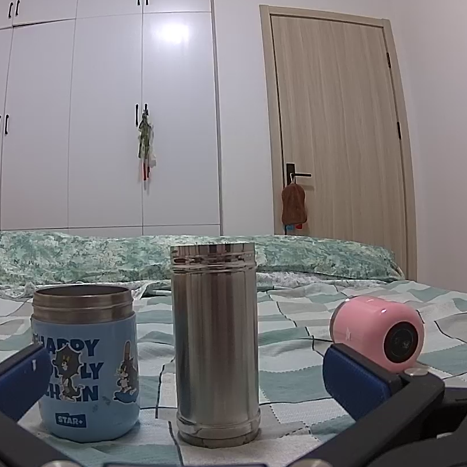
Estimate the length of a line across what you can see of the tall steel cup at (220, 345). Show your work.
Physical size ~ 6.0 cm
Opposite edges: (174, 347), (258, 344)
Size in the image = sqrt((258 - 174)**2 + (347 - 344)**2) = 84 px
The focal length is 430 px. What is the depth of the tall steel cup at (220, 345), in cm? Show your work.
Distance from the camera = focal length * physical size / size in the image = 430 * 6.0 / 84 = 30.7 cm
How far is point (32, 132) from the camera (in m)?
2.314
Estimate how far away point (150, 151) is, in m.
2.322
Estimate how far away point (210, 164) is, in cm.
233.3
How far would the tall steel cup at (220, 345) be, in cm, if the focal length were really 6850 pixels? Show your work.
Distance from the camera = focal length * physical size / size in the image = 6850 * 6.0 / 84 = 489.3 cm
